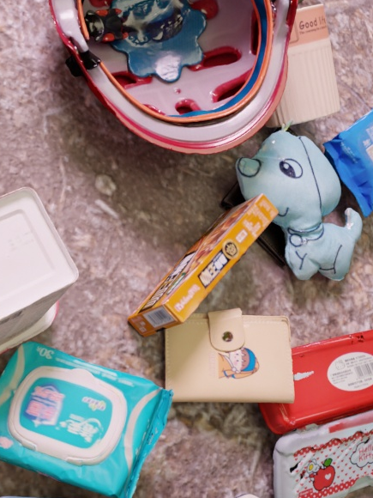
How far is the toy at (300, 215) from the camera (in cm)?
77.5
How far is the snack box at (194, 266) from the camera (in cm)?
70.4
